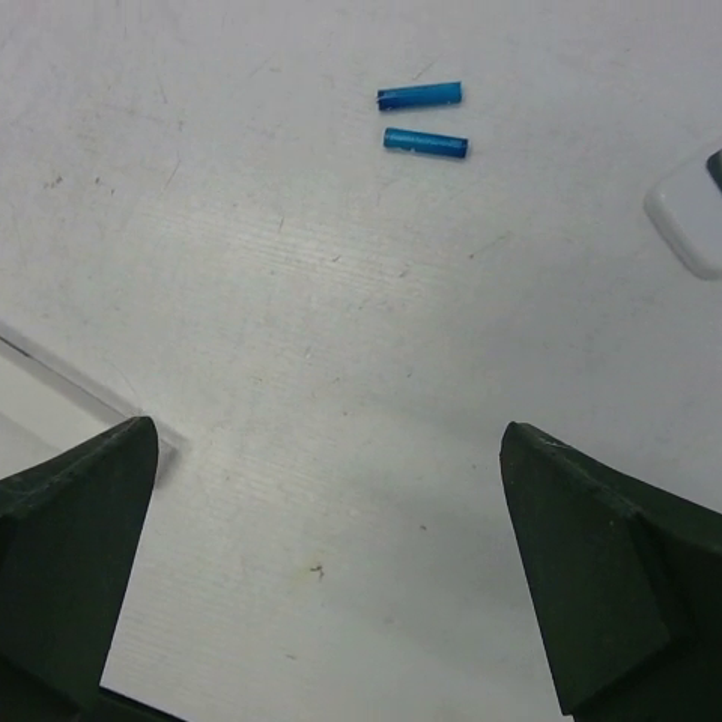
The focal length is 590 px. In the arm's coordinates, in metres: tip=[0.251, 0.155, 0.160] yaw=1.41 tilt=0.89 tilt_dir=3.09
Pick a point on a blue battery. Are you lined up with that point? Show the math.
Blue battery: pixel (447, 94)
Going straight down, the gripper lands at: (374, 397)
Gap right in the image ≈ 0.039 m
Gap up in the image ≈ 0.155 m
Image right, in the arm's axes = (cos(yaw), sin(yaw)) = (cos(1.41), sin(1.41)) = (0.160, 0.987)
Image up, in the arm's axes = (-sin(yaw), cos(yaw)) = (-0.987, 0.160)
Move = gap right × image right + gap up × image up = 0.039 × (0.160, 0.987) + 0.155 × (-0.987, 0.160) = (-0.147, 0.063) m
New position = tip + move = (0.251, 0.155) + (-0.147, 0.063) = (0.104, 0.218) m
Distance to move = √((-0.147)² + 0.063²) = 0.160 m
Lined up (within 0.02 m)? 0.160 ≥ 0.02, so no
